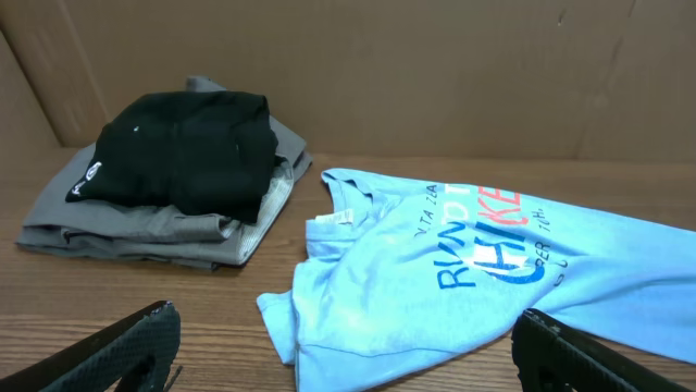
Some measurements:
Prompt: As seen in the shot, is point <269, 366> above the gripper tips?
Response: No.

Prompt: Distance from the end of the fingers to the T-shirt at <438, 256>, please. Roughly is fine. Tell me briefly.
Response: 11 in away.

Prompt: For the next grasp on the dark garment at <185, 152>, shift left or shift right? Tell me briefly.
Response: Left, I think.

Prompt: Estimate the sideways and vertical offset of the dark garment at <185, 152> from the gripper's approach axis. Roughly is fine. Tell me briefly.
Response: You'd move 7 in to the left and 2 in down.

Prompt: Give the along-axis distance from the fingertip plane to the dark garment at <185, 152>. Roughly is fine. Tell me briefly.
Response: 11 in in the pointing direction.

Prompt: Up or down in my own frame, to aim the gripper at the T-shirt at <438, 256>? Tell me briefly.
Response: Move the gripper down.

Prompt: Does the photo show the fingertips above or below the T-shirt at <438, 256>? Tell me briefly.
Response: In the photo, the fingertips are below the T-shirt at <438, 256>.

